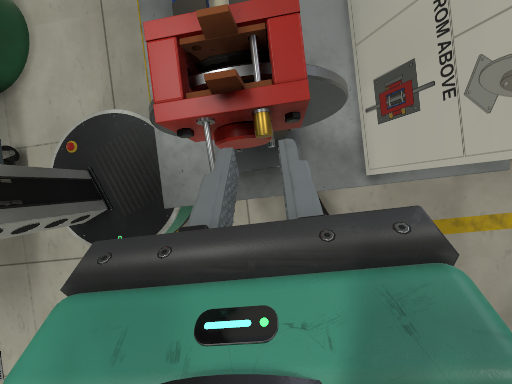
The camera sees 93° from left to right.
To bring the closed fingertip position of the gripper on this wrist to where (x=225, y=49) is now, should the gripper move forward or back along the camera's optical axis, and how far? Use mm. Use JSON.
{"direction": "forward", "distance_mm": 24}

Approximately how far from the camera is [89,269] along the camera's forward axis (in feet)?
0.252

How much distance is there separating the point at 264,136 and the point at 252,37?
0.071m

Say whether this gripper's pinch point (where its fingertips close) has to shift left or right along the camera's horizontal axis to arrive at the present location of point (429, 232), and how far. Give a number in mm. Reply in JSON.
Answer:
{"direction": "right", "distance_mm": 46}

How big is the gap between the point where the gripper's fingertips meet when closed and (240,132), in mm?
42

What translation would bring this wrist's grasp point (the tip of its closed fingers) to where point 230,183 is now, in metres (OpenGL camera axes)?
(-0.015, -0.019, 0.029)

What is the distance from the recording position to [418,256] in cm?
6.1

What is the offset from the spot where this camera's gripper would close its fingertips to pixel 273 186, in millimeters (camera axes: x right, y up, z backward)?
(29, -14, -264)

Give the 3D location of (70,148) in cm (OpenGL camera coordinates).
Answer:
(-74.1, 17.4, -97.6)

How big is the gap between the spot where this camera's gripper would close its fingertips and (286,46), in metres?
0.076

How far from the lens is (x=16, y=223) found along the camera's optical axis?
0.636 m

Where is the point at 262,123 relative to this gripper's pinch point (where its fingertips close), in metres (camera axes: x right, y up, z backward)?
(0.003, 0.025, -0.009)

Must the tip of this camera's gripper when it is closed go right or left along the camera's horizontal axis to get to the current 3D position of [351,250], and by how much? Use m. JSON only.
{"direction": "right", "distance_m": 0.025}

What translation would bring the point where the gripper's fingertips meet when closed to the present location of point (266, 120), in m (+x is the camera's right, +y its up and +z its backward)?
(0.006, 0.027, -0.009)

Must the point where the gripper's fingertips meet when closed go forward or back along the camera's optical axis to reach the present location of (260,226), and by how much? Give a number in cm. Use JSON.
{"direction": "back", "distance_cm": 8.4}

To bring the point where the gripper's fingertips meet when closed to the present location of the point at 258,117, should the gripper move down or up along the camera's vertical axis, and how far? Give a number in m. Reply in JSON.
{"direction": "up", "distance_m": 0.029}

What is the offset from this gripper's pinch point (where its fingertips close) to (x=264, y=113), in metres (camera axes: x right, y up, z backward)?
(0.005, 0.032, -0.009)

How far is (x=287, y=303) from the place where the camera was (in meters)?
0.057
